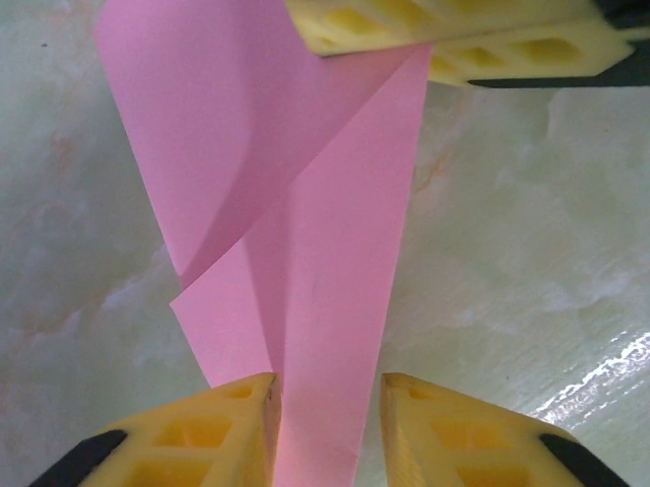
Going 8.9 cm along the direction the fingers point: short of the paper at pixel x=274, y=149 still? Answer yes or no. No
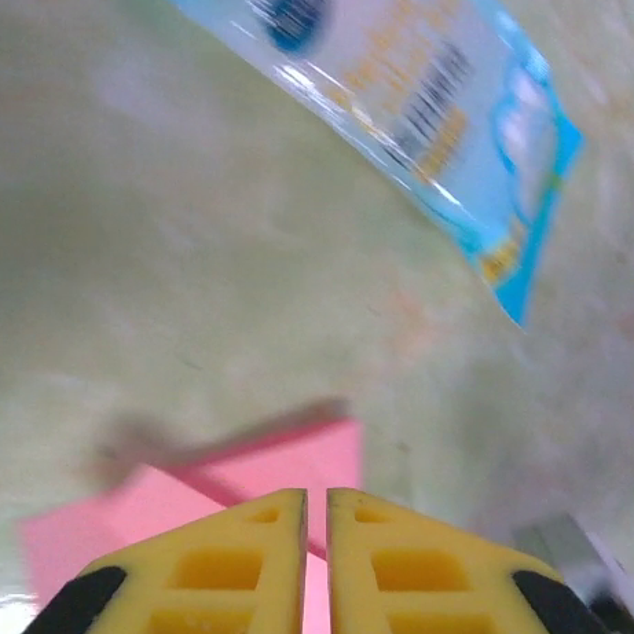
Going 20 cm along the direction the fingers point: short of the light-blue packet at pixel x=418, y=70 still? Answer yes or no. No
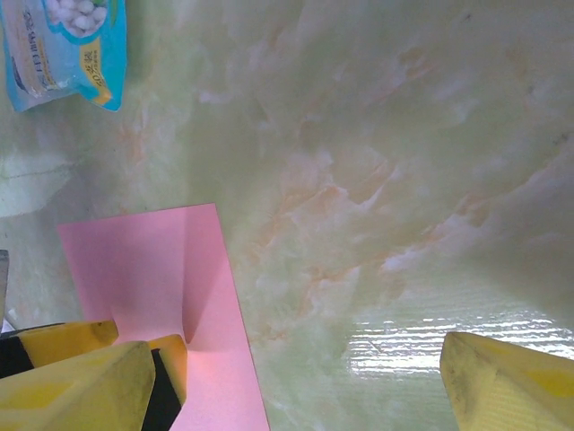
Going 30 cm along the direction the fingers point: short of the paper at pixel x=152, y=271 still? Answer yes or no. No
